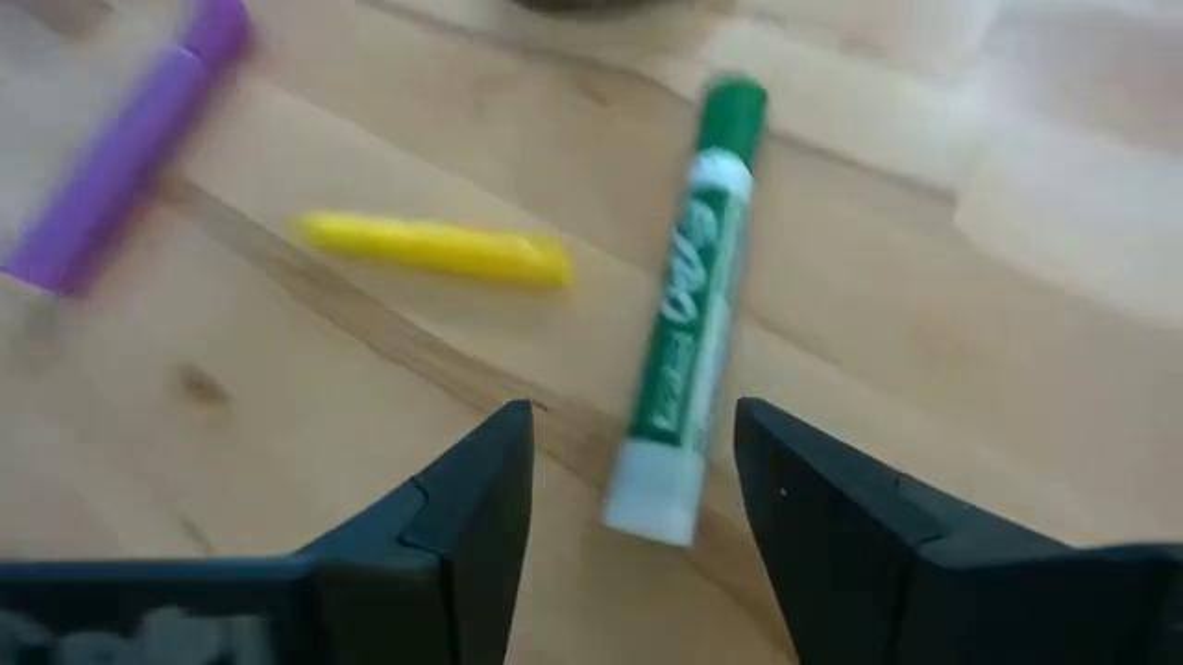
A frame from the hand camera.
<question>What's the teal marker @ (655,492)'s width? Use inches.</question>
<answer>I'd estimate 0.6 inches.</answer>
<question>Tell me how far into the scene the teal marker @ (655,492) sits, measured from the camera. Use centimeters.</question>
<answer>Around 12.2 centimeters.</answer>
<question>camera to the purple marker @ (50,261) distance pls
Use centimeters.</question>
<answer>I'd say 18.3 centimeters.</answer>
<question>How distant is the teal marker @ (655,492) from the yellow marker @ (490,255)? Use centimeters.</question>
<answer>My estimate is 7.5 centimeters.</answer>
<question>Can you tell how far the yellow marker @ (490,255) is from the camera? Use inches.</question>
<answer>6.3 inches from the camera.</answer>
